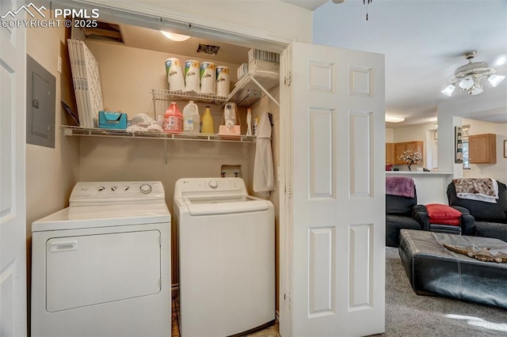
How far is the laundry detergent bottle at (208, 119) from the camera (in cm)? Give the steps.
Edge pixels: (207, 105), (207, 134)
Physical size ≈ 27.1 cm
Size in the image = 134 - 105 = 29 px
Focal length ≈ 240 px
Distance = focal length * physical size / size in the image = 240 * 27.1 / 29 = 224.3 cm
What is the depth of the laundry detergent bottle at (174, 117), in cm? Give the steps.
Edge pixels: (173, 101), (173, 132)
Physical size ≈ 26.8 cm
Size in the image = 132 - 101 = 31 px
Distance = focal length * physical size / size in the image = 240 * 26.8 / 31 = 207.5 cm
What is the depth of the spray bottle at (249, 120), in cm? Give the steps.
Edge pixels: (249, 107), (249, 136)
Physical size ≈ 27.5 cm
Size in the image = 136 - 107 = 29 px
Distance = focal length * physical size / size in the image = 240 * 27.5 / 29 = 227.6 cm
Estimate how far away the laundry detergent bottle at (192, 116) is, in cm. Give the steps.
Edge pixels: (191, 100), (191, 133)
Physical size ≈ 29.9 cm
Size in the image = 133 - 100 = 33 px
Distance = focal length * physical size / size in the image = 240 * 29.9 / 33 = 217.5 cm
